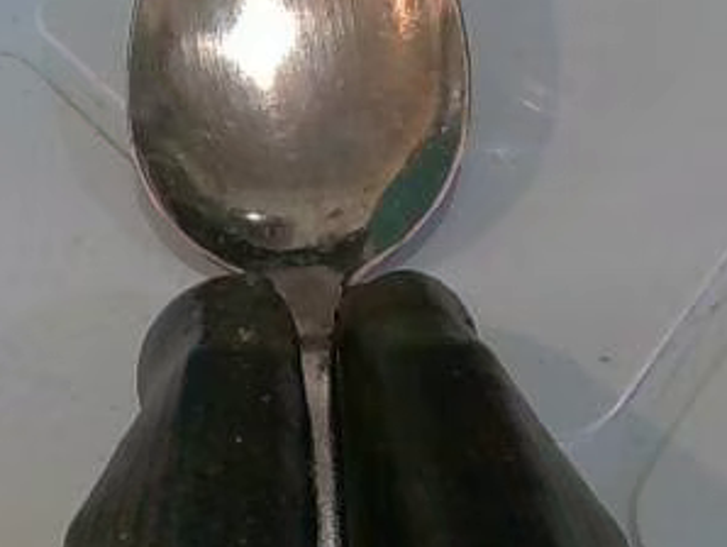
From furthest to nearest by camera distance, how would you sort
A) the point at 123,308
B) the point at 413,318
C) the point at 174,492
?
the point at 123,308, the point at 413,318, the point at 174,492

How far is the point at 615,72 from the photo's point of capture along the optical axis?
129 millimetres

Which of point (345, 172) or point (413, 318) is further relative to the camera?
point (345, 172)

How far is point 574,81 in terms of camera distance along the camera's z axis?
12.7cm

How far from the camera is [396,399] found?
0.075 metres

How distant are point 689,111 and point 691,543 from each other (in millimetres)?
54

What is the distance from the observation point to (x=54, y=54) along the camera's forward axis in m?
0.134

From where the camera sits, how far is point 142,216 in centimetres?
11.7

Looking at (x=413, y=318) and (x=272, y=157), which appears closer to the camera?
(x=413, y=318)

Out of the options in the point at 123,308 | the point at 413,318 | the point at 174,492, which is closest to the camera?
the point at 174,492

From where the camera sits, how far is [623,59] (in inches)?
5.13

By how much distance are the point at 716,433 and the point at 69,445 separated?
0.222 ft

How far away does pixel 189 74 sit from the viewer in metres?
0.118

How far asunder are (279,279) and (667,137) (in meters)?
0.050

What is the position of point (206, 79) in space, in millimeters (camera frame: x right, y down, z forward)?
(-19, -24, 117)

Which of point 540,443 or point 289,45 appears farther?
point 289,45

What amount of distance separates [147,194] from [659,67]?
67 millimetres

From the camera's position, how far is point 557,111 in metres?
0.124

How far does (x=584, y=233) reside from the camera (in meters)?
0.117

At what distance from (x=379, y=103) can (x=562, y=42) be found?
0.029 meters

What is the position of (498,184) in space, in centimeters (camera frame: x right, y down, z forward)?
(1.5, -1.1, 11.9)

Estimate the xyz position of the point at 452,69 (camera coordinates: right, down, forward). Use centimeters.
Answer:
(1.0, -2.4, 11.9)
